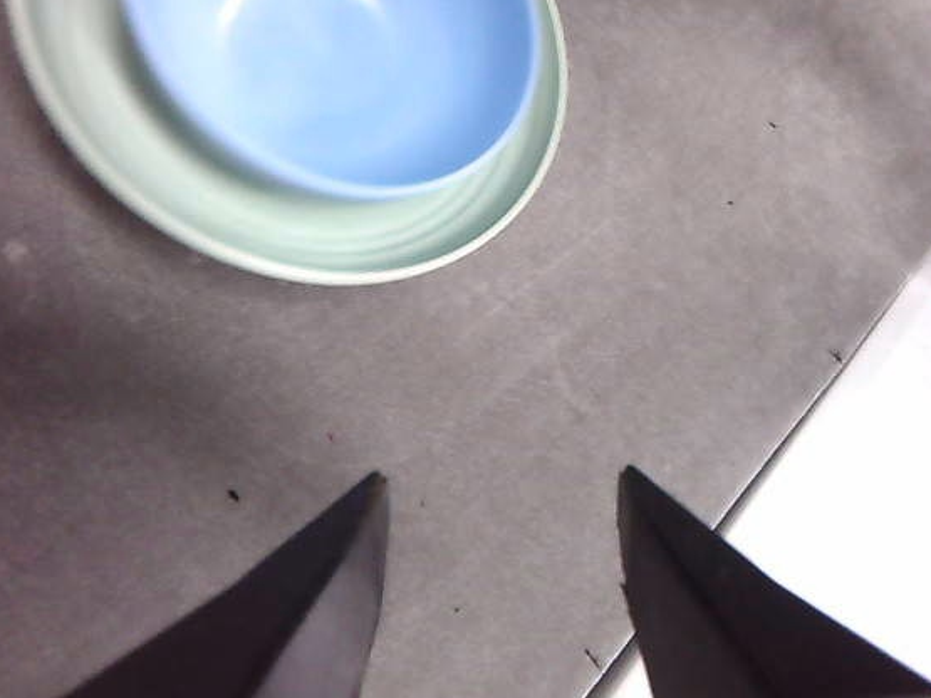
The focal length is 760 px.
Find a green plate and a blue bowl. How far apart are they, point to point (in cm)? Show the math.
Green plate: pixel (267, 229), depth ≈ 31.3 cm
Blue bowl: pixel (349, 47), depth ≈ 34.6 cm
Difference across the image ≈ 9.0 cm
Depth difference = 34.6 − 31.3 = 3.3 cm
Total distance = √(difference across the image² + depth difference²) = √(9.0² + 3.3²) = 9.6 cm
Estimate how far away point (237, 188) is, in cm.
31.2
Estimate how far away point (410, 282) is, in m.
0.359
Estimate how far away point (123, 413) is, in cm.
29.6
